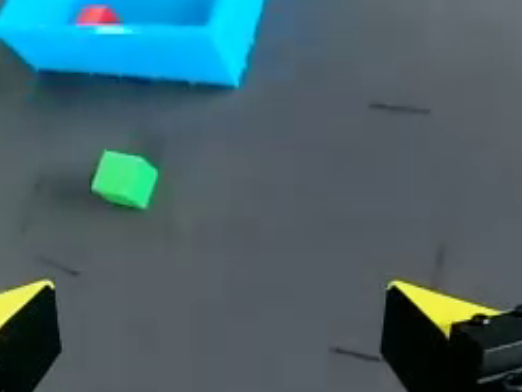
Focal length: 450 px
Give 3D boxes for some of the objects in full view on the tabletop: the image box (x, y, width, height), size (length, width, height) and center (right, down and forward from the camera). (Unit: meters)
green cube: [92, 151, 66, 58]; [0.036, 0.033, 0.029]; [-0.092, -0.007, 0.307] m

